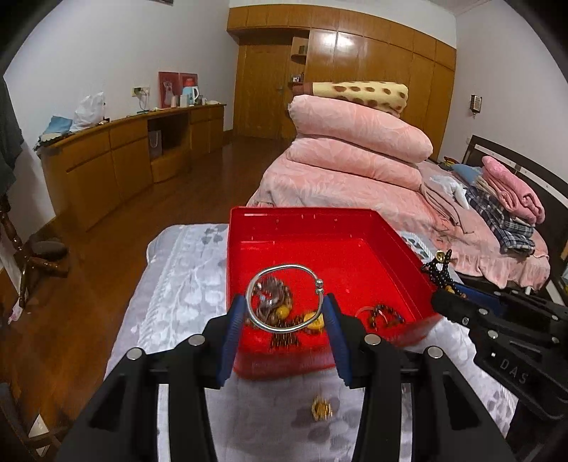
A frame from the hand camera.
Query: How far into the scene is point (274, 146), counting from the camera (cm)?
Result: 302.1
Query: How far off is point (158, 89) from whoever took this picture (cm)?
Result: 159.0
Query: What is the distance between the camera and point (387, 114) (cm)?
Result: 75.7
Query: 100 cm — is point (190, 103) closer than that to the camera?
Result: nope
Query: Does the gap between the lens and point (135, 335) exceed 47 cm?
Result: nope
